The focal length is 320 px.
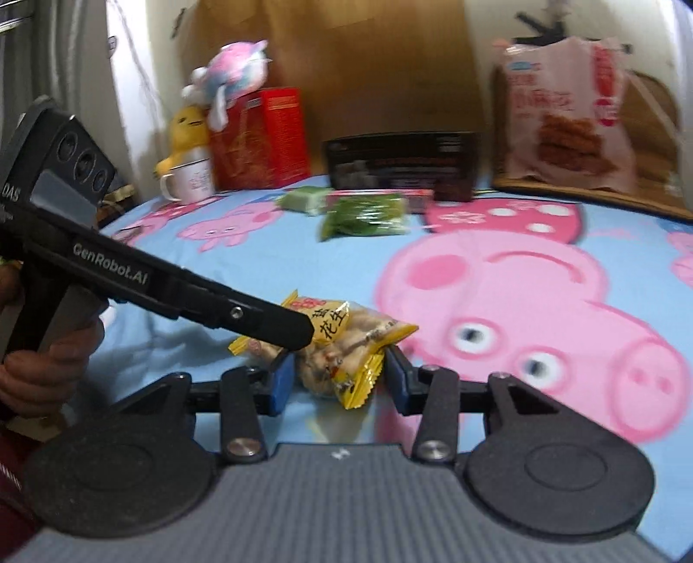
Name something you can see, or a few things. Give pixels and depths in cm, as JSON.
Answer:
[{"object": "dark green pack", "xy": [368, 214], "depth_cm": 31.8}, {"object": "pale green pack", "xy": [302, 199], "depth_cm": 40.2}, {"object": "black box", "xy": [402, 160], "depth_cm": 37.3}]

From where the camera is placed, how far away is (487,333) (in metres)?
0.166

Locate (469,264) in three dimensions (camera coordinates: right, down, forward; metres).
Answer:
(0.097, -0.012, 0.228)

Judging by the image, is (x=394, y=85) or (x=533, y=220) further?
(x=394, y=85)

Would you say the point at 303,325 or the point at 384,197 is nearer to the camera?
the point at 303,325

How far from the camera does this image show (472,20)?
0.373 m

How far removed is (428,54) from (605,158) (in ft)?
1.089

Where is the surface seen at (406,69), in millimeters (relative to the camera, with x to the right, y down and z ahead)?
(118, -372, 473)

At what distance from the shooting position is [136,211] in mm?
672

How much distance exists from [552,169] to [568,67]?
0.165 meters

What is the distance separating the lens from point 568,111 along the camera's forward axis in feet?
1.050

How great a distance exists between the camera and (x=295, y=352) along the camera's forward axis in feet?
0.442

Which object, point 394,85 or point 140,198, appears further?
point 140,198

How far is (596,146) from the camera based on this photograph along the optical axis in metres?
0.310

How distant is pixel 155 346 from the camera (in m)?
0.203

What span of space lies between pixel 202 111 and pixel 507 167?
2.105 feet

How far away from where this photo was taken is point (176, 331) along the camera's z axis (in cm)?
21.6

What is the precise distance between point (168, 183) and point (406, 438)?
67.5 centimetres
